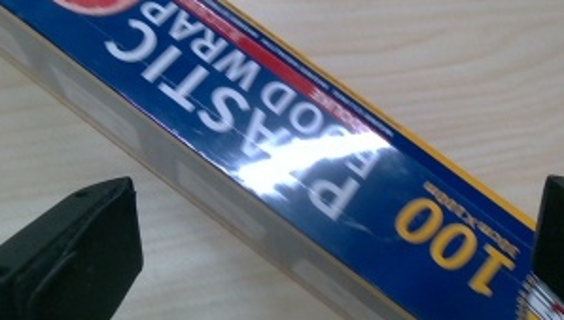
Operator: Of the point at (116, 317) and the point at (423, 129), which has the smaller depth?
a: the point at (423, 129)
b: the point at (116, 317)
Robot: b: the point at (116, 317)
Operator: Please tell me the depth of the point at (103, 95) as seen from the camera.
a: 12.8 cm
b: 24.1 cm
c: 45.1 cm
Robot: a: 12.8 cm
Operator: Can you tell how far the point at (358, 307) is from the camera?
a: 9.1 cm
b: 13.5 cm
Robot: b: 13.5 cm
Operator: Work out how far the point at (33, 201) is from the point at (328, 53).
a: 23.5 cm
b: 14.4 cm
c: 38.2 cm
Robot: b: 14.4 cm
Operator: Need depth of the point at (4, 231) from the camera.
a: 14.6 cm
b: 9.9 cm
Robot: a: 14.6 cm
